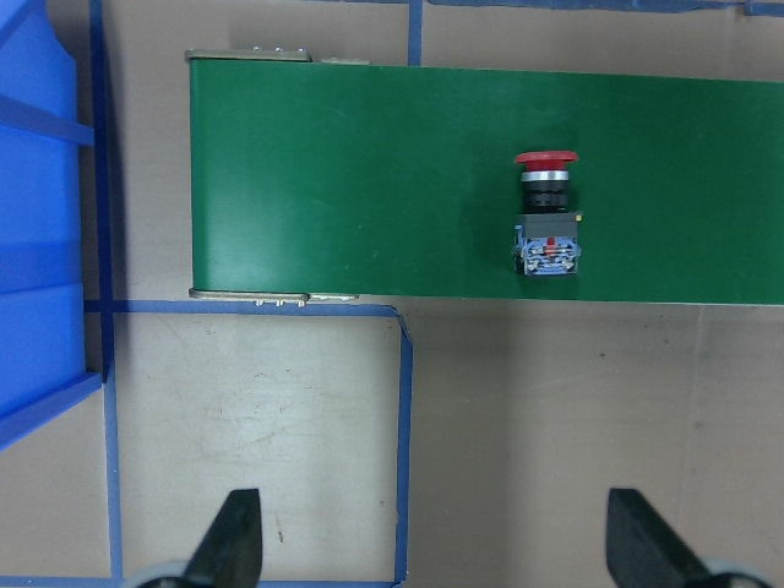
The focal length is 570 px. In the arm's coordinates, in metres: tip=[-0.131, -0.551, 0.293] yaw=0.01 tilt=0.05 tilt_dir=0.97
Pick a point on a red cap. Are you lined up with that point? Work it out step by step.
Red cap: pixel (537, 159)
Spot straight below the gripper: (403, 339)
Error right in the image ~ 0.087 m
Error up in the image ~ 0.129 m
Image right, in the arm's axes = (cos(yaw), sin(yaw)) = (cos(0.01), sin(0.01)) = (1.000, 0.010)
Image up, in the arm's axes = (-sin(yaw), cos(yaw)) = (-0.010, 1.000)
Move = error right * image right + error up * image up = 0.087 * (1.000, 0.010) + 0.129 * (-0.010, 1.000) = (0.086, 0.130) m
New position = tip + move = (-0.131, -0.551) + (0.086, 0.130) = (-0.045, -0.421) m
Distance to move = sqrt(0.086**2 + 0.130**2) = 0.156 m
Lined up (within 0.02 m)? 0.156 >= 0.02, so no
